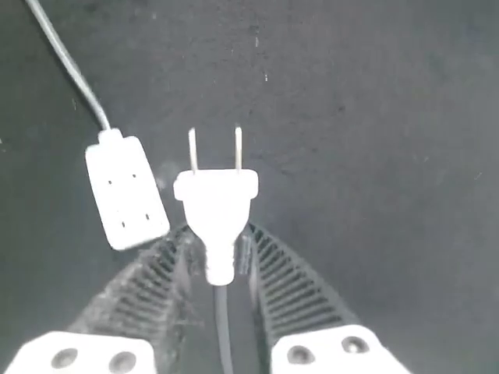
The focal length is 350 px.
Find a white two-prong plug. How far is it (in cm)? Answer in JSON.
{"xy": [216, 195], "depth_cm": 11.7}
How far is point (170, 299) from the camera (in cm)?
9.0
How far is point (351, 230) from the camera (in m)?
0.223
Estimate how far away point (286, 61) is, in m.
0.223
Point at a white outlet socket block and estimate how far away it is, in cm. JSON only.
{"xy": [125, 191], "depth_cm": 17.6}
